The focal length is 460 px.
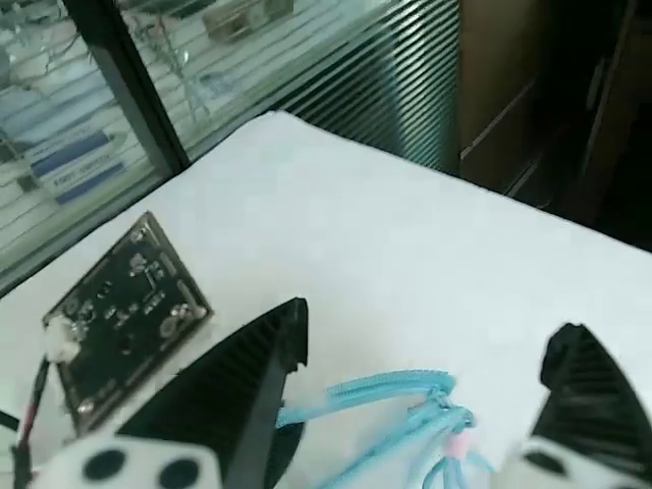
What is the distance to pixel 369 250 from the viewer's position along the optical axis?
20.59 inches

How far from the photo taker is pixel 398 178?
593 millimetres

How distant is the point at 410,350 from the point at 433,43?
33.13 inches

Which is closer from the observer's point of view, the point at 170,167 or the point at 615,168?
the point at 170,167

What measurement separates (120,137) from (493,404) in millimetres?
606

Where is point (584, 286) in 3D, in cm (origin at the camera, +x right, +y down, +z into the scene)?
(24.2, 4.1, 44.9)

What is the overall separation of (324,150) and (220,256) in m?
0.218

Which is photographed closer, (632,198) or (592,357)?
(592,357)

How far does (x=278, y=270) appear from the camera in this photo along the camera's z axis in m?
0.524

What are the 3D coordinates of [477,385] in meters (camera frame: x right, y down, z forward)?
(0.124, 0.123, 0.403)

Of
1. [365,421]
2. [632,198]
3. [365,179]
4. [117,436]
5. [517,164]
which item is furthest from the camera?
[517,164]

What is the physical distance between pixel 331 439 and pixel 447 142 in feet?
3.430

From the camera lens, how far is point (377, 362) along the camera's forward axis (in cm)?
43.2

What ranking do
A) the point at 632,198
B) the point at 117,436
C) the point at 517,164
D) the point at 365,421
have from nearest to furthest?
the point at 117,436
the point at 365,421
the point at 632,198
the point at 517,164

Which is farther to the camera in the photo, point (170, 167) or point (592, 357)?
point (170, 167)

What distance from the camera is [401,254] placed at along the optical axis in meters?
0.512

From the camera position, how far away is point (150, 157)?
72.4 centimetres

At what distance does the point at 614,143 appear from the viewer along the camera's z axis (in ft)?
3.642

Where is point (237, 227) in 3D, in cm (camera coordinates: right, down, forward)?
(-12.4, -2.2, 58.2)

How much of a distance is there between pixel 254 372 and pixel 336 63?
0.870 metres

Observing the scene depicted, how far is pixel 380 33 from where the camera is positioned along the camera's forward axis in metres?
0.928

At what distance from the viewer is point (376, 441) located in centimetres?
38.6

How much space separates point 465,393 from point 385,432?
77 millimetres
